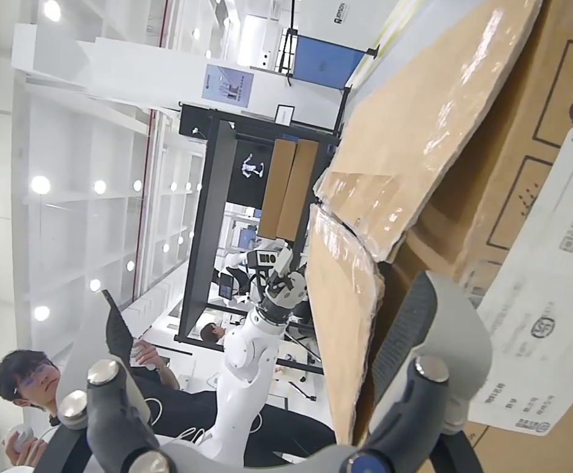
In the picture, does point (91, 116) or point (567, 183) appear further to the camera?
point (91, 116)

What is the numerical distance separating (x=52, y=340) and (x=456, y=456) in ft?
17.431

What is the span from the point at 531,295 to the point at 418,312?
2.82 inches

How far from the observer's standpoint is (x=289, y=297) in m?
0.525

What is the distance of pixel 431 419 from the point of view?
0.220 feet

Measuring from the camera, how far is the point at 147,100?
3707 millimetres

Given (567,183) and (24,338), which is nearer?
(567,183)

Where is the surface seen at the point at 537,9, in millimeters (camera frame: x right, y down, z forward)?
(86, -78, 101)

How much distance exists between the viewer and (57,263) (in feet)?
12.871

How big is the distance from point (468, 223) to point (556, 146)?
0.132ft

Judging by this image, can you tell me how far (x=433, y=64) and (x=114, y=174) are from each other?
5.555 m

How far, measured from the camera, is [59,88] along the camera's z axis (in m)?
3.672

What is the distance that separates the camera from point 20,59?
307.9 centimetres

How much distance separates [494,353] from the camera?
133 millimetres

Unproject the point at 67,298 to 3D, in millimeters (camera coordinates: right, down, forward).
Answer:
(-3221, 929, 4102)

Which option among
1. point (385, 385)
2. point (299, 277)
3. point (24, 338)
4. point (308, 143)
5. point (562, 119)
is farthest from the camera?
point (24, 338)

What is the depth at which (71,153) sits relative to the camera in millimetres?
4035

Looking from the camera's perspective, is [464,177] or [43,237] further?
[43,237]

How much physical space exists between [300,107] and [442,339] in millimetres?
3781

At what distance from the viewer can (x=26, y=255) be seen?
3.434 metres

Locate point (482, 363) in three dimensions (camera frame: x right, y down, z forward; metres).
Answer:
(0.052, 0.034, 0.078)

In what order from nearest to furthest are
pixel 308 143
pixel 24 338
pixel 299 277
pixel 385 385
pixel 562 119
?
pixel 385 385, pixel 562 119, pixel 299 277, pixel 308 143, pixel 24 338

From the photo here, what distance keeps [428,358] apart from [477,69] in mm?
120
